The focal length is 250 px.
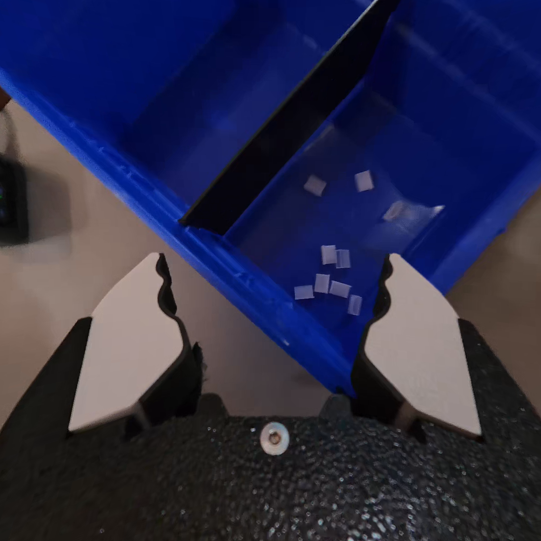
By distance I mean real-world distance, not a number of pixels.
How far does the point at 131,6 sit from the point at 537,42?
0.803 ft

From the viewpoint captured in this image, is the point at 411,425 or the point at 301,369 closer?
the point at 411,425

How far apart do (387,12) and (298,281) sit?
0.181 meters

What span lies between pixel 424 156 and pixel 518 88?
0.220 feet

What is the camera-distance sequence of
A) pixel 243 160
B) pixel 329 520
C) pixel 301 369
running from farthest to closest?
pixel 301 369
pixel 243 160
pixel 329 520

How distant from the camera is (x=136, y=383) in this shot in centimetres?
6.4

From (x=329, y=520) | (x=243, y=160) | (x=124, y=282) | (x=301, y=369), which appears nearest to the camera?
(x=329, y=520)

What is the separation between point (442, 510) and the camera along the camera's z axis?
42 millimetres

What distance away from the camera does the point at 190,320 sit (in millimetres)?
216

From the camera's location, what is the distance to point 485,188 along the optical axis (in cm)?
18.8

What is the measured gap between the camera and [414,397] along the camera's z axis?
61 mm

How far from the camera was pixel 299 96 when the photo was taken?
13.4cm

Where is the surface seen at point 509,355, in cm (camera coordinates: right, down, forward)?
(19.7, 7.0, 20.7)

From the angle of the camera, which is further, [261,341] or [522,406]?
[261,341]

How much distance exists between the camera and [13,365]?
0.219 m

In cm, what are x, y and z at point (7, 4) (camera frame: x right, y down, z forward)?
(-13.8, -14.0, 12.8)

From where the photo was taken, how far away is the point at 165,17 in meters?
0.183

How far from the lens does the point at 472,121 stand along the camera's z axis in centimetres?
17.5

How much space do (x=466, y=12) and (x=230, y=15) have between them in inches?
7.19

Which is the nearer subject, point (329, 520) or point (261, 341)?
point (329, 520)

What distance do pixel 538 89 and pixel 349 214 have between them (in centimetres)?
12.5

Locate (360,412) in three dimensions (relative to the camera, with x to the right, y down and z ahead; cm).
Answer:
(4.6, 7.2, 12.8)
